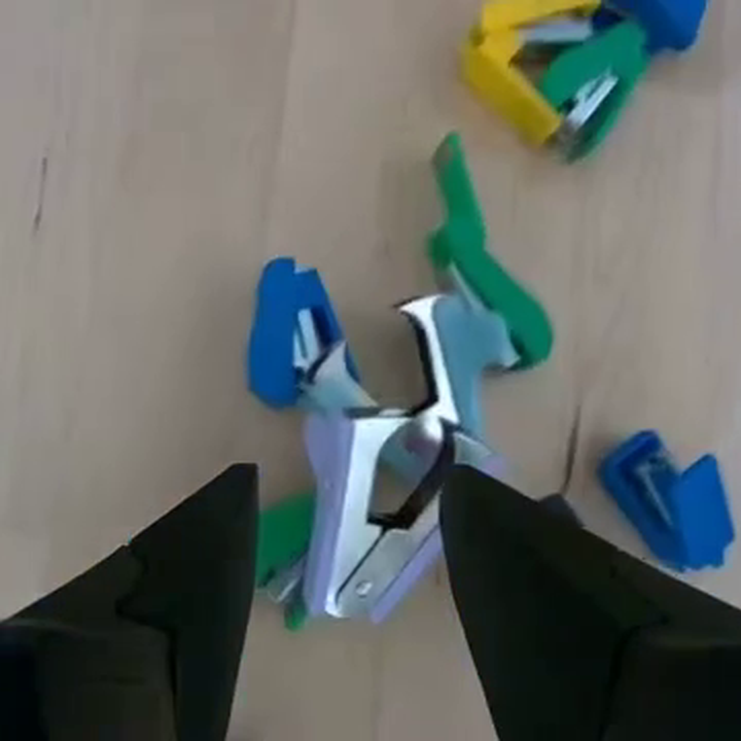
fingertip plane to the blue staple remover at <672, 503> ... 6.1 cm.
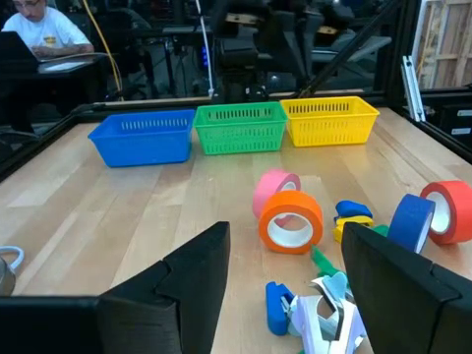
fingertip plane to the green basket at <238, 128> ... 39.8 cm.
